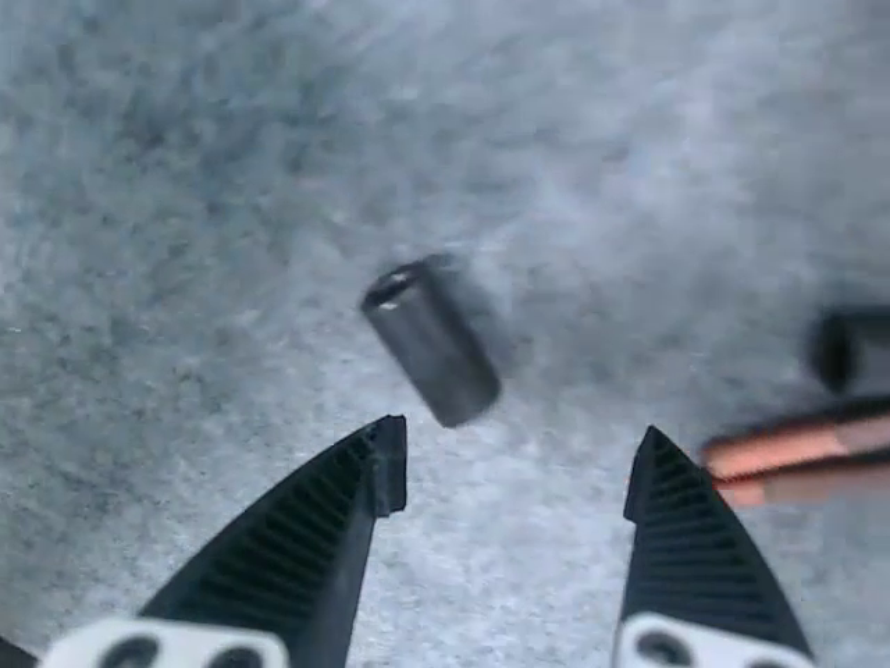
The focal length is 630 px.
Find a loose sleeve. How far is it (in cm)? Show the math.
Position in the image: (431, 341)
Edges: (388, 274), (479, 414)
Apparent size = sqrt((479 - 388)^2 + (414 - 274)^2) = 167 px
True size: about 3.7 cm
Depth = focal length * true size / apparent size = 630 * 3.7 / 167 = 14.0 cm
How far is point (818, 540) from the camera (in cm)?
17.6
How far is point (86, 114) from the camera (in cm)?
12.5
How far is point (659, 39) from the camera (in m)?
0.119
